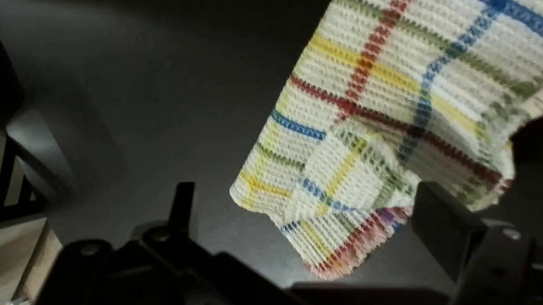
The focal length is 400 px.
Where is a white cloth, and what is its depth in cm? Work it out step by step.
Position in the image: (390, 86)
Endpoints: (308, 43), (512, 153)
Size in the image = sqrt((512 - 308)^2 + (153 - 43)^2) = 232 px
Physical size ≈ 12.8 cm
Distance from the camera = focal length * physical size / size in the image = 400 * 12.8 / 232 = 22.1 cm
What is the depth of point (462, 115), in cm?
21.1
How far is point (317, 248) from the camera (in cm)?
29.3
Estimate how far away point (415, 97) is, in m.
0.239
